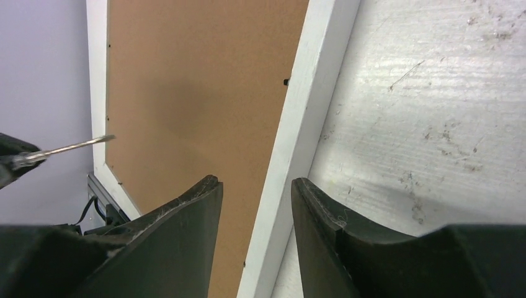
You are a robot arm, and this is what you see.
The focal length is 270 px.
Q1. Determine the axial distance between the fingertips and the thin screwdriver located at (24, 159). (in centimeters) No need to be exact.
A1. About 3 cm along the axis.

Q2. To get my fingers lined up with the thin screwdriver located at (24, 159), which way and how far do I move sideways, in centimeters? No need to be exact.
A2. 16 cm left.

